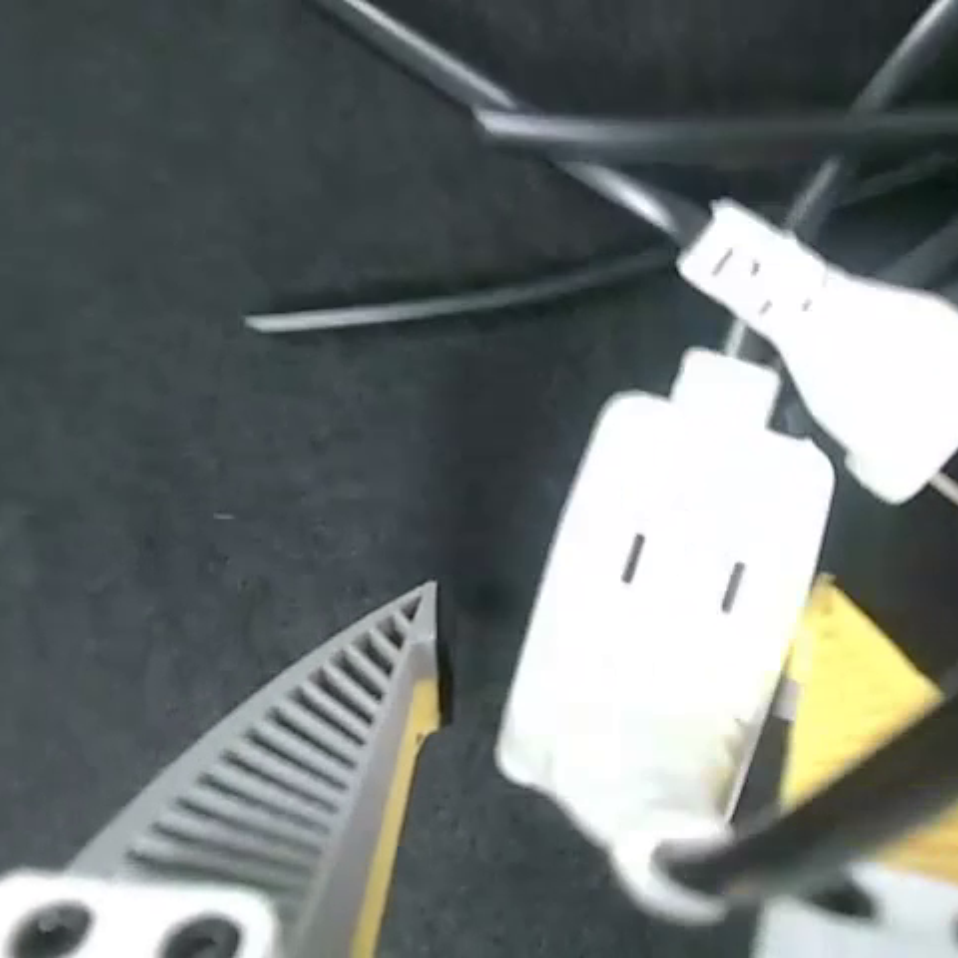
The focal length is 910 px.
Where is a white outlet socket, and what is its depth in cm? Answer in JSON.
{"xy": [675, 601], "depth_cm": 10.3}
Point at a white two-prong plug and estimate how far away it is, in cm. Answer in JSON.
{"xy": [875, 368], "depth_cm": 10.3}
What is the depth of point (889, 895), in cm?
7.1
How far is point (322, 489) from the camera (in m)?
0.128
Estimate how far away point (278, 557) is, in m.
0.130
